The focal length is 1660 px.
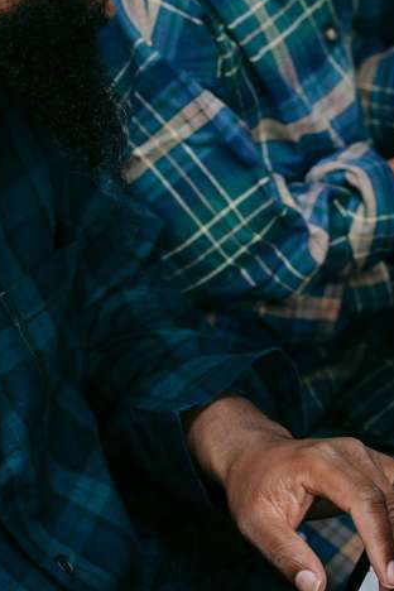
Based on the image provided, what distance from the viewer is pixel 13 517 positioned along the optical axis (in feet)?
4.22

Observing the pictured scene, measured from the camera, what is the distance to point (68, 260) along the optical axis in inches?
54.1

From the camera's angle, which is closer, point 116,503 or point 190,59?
point 116,503

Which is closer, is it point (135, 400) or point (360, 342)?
point (135, 400)

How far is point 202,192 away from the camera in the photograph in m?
1.64

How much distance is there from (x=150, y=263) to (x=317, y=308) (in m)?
0.30

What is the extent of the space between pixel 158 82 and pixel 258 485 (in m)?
0.49

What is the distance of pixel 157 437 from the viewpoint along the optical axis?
1.41m

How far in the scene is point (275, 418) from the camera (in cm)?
145

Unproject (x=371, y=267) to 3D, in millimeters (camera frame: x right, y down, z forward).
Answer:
(192, -31, 1816)

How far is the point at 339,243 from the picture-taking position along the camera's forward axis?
1.73 m

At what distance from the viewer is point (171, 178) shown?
163cm

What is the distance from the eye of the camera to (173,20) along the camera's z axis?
1646 mm

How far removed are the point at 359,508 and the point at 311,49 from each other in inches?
29.8

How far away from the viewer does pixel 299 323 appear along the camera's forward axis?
69.6 inches

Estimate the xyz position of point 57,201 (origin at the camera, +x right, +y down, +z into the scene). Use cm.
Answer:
(-11, -8, 138)

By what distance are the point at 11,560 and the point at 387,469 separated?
0.29 m

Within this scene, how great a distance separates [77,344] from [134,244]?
127 millimetres

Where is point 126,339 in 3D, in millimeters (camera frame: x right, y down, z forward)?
(-61, 37, 1454)

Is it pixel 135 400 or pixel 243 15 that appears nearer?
pixel 135 400

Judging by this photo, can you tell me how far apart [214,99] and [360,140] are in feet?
1.05
